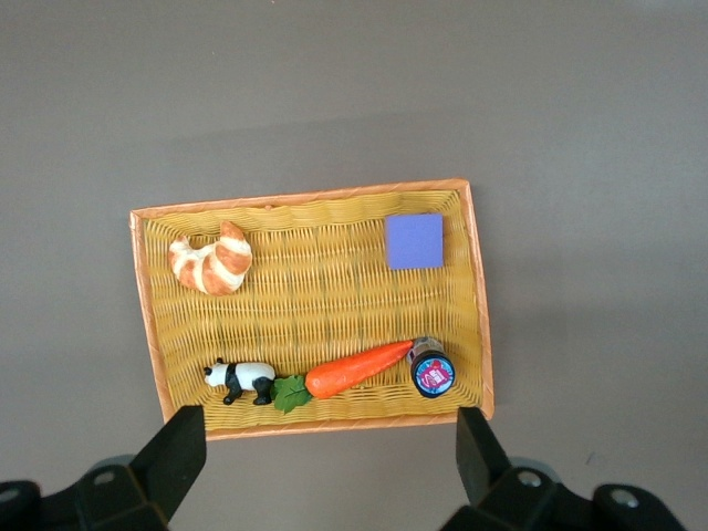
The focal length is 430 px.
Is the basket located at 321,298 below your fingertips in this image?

no

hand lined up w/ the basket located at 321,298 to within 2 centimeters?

no

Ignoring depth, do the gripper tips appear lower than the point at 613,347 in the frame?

yes

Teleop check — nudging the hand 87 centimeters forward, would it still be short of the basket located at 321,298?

no

